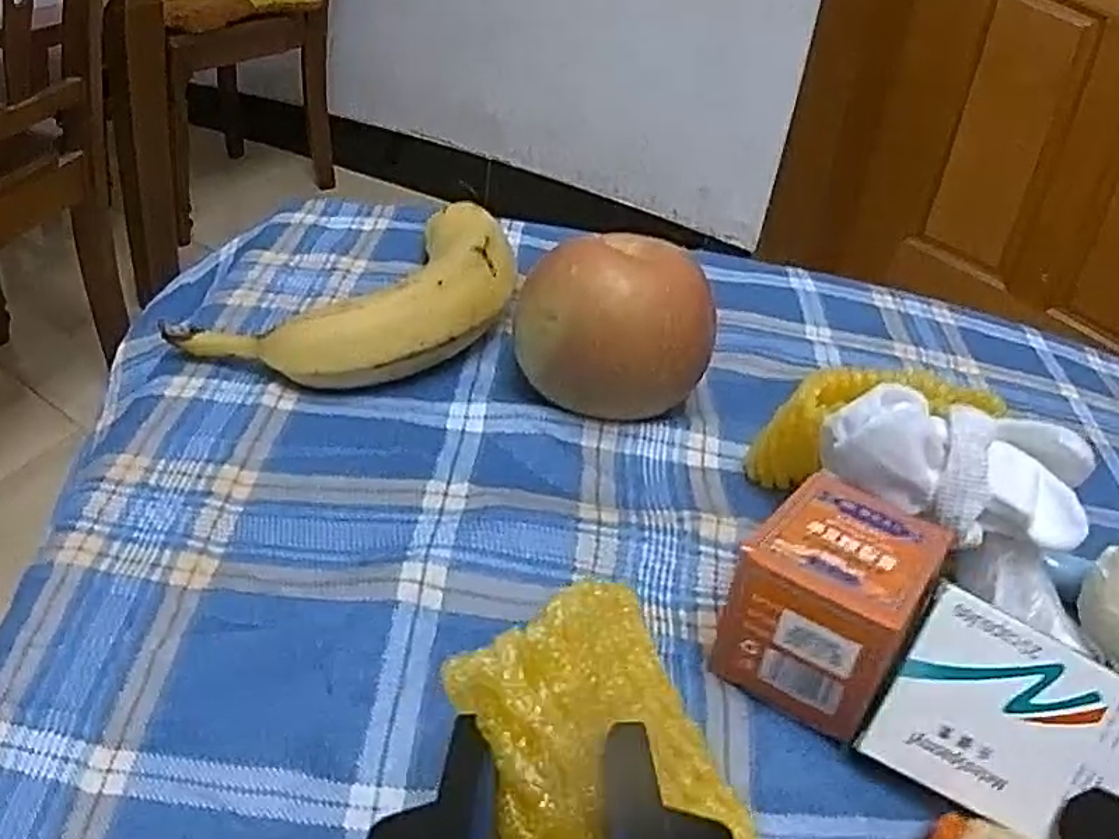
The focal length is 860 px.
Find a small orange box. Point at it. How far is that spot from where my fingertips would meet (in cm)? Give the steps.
Where the fingertips would meet: pixel (560, 747), depth ≈ 13.1 cm
Small orange box: pixel (832, 586), depth ≈ 19.8 cm
Ahead = object depth - fingertip depth = 19.8 - 13.1 = 6.7 cm
Right of the fingertips ≈ 6.5 cm
Down from the fingertips ≈ -2.0 cm
Straight-line distance = √(ahead² + right² + down²) = √(6.7² + 6.5² + (-2.0)²) = 9.5 cm
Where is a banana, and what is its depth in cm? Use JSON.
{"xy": [419, 320], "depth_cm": 28.9}
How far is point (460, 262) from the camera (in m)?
0.310
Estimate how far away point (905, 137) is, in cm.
139.7
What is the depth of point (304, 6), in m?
1.406
